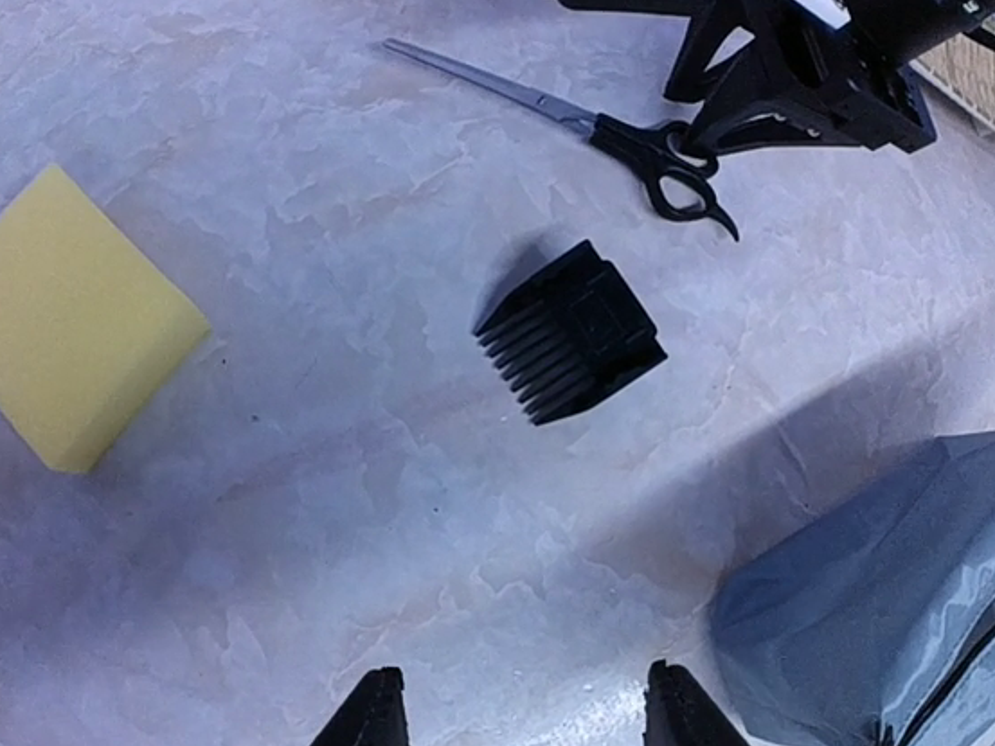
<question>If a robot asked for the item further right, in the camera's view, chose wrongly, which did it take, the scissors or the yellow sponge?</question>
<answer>the yellow sponge</answer>
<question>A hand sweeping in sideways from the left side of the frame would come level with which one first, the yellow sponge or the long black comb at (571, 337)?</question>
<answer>the yellow sponge</answer>
